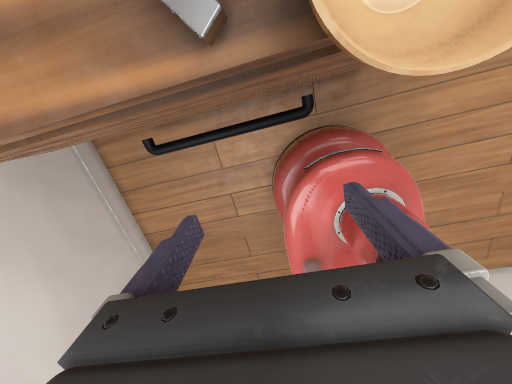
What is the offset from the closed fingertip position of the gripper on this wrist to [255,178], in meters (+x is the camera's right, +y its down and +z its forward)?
(-0.012, -0.078, 0.780)

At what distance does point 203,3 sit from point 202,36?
0.015 meters

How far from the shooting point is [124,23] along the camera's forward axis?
0.130m

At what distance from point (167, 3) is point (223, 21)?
31mm

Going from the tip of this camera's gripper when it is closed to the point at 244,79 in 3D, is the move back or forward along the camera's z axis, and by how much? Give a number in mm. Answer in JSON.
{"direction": "forward", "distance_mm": 23}

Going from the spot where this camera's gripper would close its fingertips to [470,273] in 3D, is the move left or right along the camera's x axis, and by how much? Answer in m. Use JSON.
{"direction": "right", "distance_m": 0.056}

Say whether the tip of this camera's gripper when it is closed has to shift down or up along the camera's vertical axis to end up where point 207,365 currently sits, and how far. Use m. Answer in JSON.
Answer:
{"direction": "down", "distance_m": 0.024}

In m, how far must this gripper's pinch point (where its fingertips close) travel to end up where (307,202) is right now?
0.352

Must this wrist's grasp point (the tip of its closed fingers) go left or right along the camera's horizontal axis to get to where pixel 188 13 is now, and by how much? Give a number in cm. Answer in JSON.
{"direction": "left", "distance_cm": 4.7}

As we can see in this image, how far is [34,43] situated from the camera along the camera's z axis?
0.138 metres

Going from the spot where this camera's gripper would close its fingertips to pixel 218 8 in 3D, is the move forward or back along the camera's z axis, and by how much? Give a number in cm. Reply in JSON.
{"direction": "back", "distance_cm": 4.3}

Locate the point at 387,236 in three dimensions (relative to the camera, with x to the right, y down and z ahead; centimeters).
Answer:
(5.7, 1.9, 8.6)

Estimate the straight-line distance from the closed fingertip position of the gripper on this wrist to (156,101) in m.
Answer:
0.146

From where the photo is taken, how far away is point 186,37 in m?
0.131

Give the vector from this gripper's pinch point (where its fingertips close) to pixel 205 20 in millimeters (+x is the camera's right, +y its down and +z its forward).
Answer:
(-37, -110, -40)

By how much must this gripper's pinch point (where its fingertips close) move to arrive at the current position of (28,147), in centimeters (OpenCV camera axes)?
(-27.4, -6.6, 8.0)

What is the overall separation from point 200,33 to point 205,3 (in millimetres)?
14

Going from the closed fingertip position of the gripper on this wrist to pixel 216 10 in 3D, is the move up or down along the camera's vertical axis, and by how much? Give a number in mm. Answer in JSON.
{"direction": "up", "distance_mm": 114}

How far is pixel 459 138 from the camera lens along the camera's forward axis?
815 mm

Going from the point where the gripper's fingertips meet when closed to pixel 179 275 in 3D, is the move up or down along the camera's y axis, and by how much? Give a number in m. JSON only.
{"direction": "down", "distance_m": 0.035}
